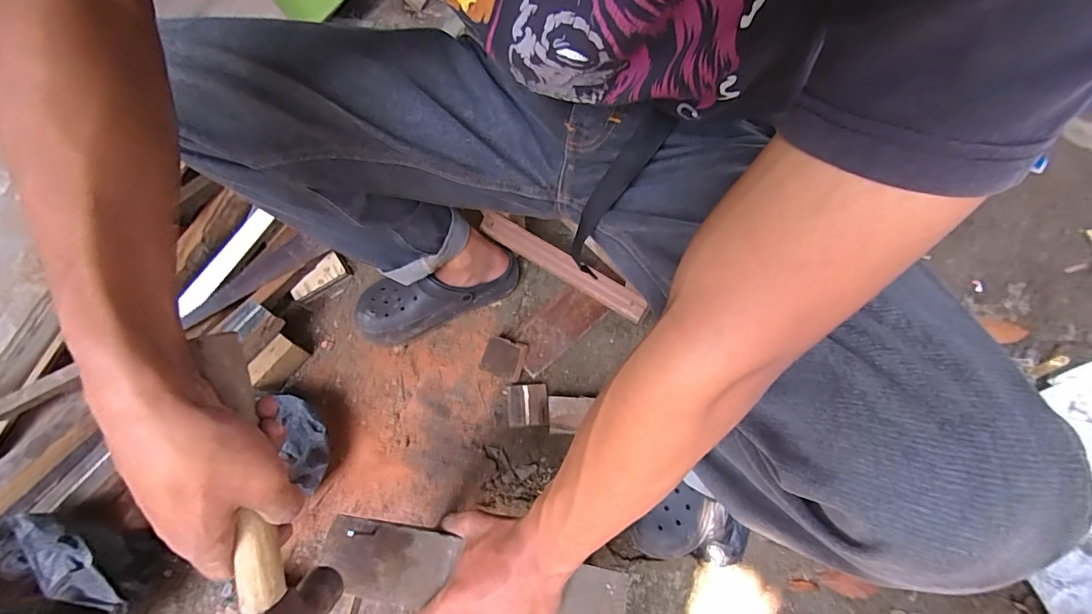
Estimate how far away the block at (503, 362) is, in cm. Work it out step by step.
Endpoints: (483, 352), (524, 366)
Physical size: about 6.8 cm
Size in pixels = sqrt((524 - 483)^2 + (366 - 352)^2) = 43 px
Focal length: about 460 px
Distance from the camera = focal length * physical size / size in pixels = 460 * 6.8 / 43 = 72.7 cm
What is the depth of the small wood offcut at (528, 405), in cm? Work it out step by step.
Endpoints: (527, 383), (527, 427)
Physical size: about 6.6 cm
Size in pixels = 427 - 383 = 44 px
Distance from the camera = focal length * physical size / size in pixels = 460 * 6.6 / 44 = 69.0 cm
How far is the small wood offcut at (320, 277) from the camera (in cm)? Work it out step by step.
Endpoints: (289, 292), (345, 261)
Physical size: about 11.3 cm
Size in pixels = sqrt((345 - 289)^2 + (292 - 261)^2) = 64 px
Distance from the camera = focal length * physical size / size in pixels = 460 * 11.3 / 64 = 81.2 cm
